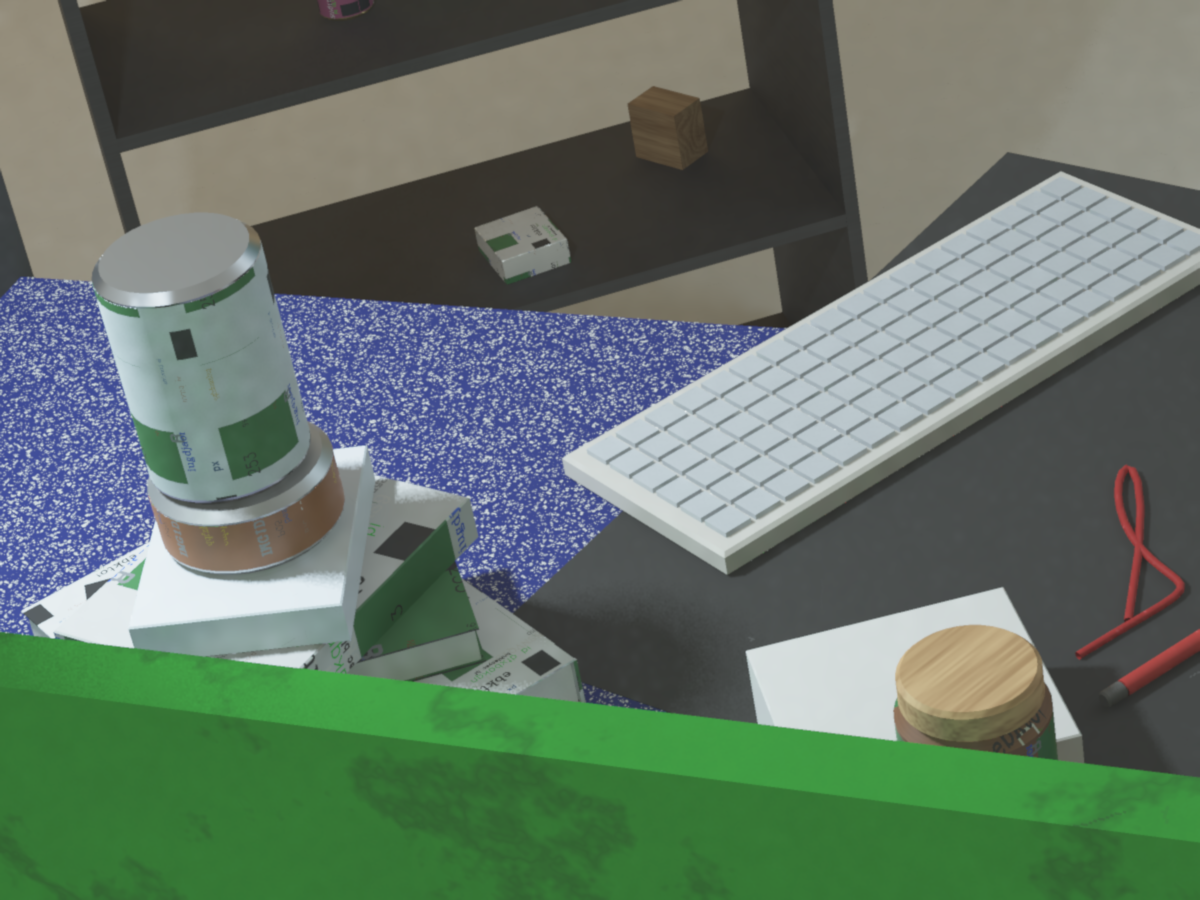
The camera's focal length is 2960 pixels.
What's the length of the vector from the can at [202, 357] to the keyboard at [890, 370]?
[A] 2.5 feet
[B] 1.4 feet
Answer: B
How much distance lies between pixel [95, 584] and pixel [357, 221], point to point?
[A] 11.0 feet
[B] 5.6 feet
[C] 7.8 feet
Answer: B
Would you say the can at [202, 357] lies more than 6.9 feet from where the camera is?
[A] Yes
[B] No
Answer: B
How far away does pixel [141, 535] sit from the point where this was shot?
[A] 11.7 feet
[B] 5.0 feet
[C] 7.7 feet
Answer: B
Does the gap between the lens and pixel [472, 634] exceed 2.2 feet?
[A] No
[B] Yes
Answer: B
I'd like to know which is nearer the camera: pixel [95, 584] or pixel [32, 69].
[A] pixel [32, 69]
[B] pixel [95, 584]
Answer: B
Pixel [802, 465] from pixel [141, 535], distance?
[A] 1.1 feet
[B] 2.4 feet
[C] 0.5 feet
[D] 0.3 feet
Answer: A
